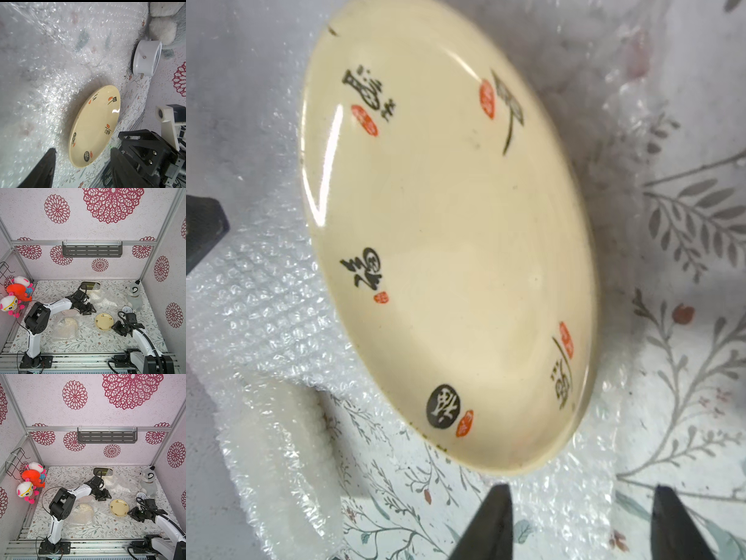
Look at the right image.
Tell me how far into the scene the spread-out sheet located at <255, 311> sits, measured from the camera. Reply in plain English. Somewhere near 30.8 cm.
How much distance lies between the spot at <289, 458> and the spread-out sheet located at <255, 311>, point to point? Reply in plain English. The distance is about 9.4 cm.
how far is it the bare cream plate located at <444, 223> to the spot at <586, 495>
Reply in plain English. It's about 11.0 cm.
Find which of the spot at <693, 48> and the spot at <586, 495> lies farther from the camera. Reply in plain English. The spot at <586, 495> lies farther out.
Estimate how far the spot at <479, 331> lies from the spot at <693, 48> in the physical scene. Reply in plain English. Somewhere around 10.8 cm.
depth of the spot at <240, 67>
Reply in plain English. The spot at <240, 67> sits about 27.1 cm away.
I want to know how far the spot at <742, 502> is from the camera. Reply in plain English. About 9.9 cm.
